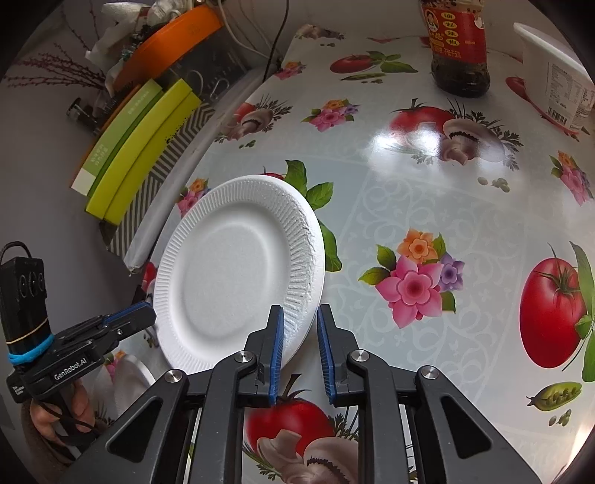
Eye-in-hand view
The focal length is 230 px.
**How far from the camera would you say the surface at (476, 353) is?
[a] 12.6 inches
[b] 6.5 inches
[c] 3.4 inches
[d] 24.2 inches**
c

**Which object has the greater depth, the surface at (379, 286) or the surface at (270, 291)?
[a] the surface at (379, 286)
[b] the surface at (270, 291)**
b

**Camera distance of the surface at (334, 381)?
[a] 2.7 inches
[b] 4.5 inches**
a

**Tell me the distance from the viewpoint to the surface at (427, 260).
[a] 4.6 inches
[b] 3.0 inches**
a

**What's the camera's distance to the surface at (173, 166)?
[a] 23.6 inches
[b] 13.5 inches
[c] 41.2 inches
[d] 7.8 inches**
b

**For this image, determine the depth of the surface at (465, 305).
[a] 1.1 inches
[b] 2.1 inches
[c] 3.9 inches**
c

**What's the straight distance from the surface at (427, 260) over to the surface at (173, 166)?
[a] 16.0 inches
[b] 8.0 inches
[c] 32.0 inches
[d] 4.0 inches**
a

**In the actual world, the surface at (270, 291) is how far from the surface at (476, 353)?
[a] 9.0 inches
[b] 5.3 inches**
b

